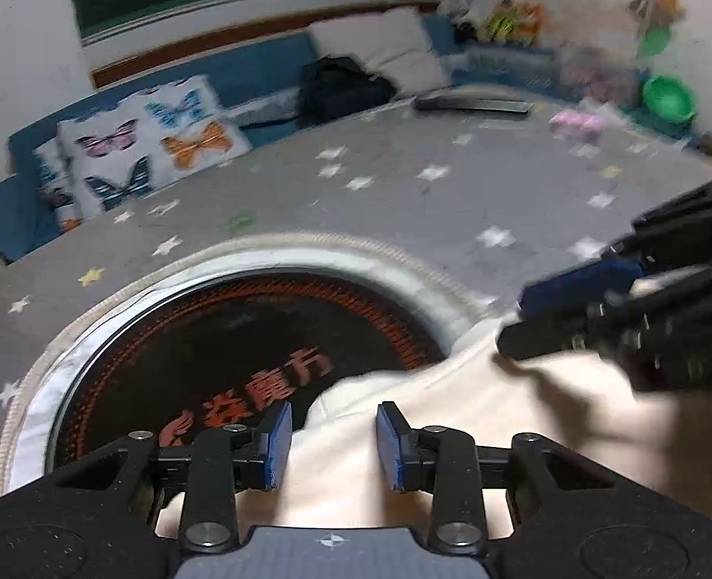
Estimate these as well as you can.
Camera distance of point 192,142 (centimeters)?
About 128.1 cm.

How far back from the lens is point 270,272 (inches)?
About 11.7 in.

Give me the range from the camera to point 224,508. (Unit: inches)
About 2.6 in.

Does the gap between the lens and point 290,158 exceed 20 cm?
Yes.

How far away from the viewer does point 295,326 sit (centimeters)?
About 25.3 cm.

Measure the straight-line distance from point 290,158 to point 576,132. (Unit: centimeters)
About 35.3 cm.

